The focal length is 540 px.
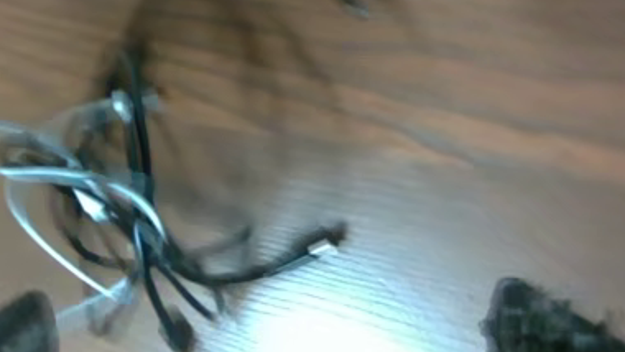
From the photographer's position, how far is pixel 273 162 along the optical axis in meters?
0.30

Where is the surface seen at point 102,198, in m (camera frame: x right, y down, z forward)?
(-0.129, 0.014, 0.317)

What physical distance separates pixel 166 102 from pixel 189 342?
0.477 ft

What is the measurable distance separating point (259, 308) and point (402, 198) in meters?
0.10

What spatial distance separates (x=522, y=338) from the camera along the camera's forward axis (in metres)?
0.09

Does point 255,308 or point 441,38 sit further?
point 255,308

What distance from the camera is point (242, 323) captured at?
30.8 centimetres

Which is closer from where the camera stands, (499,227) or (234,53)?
(499,227)

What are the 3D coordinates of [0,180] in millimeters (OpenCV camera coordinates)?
(-224, 3, 362)

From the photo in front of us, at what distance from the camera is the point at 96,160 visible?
1.096ft

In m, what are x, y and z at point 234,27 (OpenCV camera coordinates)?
(-0.045, -0.085, 0.300)

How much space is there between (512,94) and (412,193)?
6.6 centimetres

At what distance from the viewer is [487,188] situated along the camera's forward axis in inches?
10.40

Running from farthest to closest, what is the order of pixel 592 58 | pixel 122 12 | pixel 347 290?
1. pixel 122 12
2. pixel 347 290
3. pixel 592 58

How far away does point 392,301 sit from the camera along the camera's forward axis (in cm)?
28.1

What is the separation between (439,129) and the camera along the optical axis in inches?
10.60

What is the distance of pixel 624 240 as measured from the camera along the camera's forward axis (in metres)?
0.25

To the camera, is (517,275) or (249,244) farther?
(249,244)

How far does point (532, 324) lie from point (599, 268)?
0.621 ft

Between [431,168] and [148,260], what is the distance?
0.18 metres

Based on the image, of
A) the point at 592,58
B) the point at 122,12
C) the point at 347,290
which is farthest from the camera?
the point at 122,12

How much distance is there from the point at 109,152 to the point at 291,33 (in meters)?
0.14

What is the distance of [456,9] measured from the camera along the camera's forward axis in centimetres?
26.4
